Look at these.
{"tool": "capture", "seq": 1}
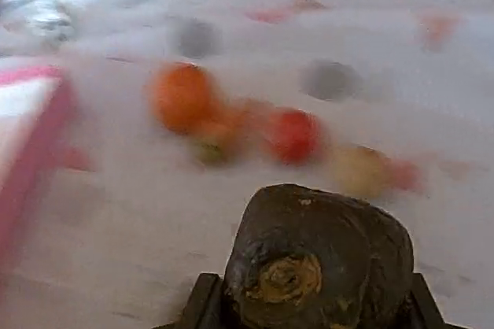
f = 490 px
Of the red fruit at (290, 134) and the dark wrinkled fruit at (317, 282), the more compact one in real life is the red fruit.
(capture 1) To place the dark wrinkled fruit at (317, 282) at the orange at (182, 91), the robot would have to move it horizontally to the left in the image.
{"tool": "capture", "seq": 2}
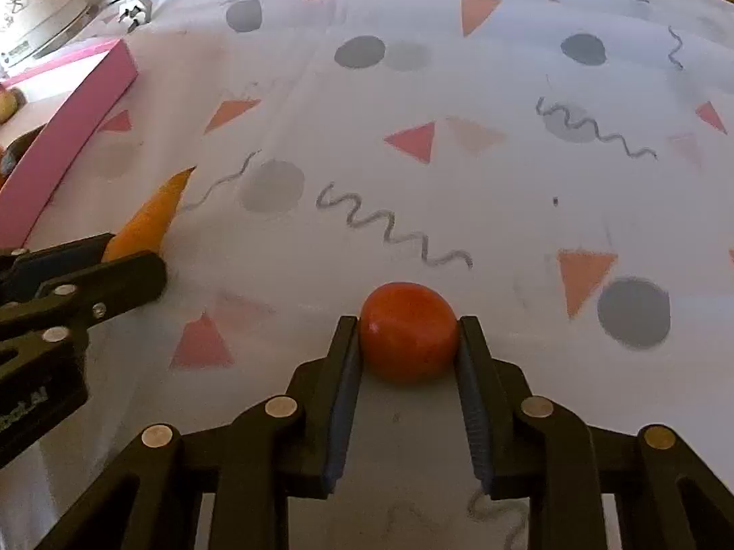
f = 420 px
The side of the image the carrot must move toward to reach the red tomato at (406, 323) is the right.
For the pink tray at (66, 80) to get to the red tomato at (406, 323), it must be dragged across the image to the right.
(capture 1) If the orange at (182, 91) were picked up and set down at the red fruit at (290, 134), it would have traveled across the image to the right.
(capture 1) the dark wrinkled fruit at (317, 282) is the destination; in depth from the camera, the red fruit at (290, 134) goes closer
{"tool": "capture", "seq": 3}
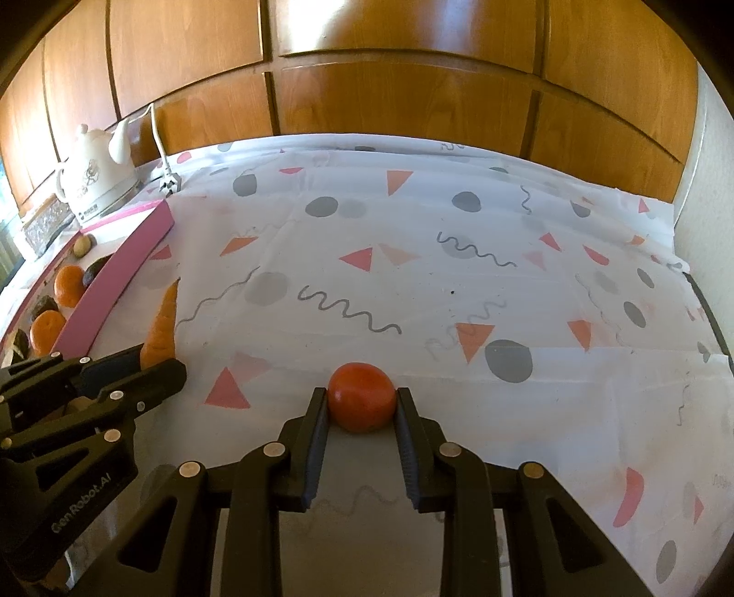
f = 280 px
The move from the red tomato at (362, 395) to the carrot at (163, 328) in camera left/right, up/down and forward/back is 0.103 m left, 0.025 m up and 0.013 m forward.
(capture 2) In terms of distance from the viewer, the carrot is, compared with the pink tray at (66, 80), closer.
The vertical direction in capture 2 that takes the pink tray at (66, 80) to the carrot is down.
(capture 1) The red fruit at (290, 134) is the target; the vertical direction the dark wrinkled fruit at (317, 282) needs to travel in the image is up.
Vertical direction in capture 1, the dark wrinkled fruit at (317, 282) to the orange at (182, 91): up.
